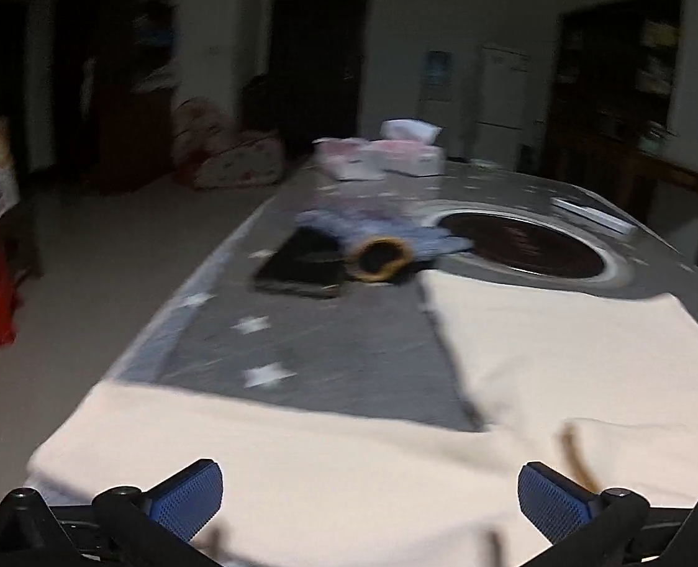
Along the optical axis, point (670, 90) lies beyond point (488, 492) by 2309 mm.
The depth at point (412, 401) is 258 mm.
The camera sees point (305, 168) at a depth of 895 mm.
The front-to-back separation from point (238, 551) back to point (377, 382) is 117 mm.
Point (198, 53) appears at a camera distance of 3725 mm.
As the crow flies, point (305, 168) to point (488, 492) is 793 mm.
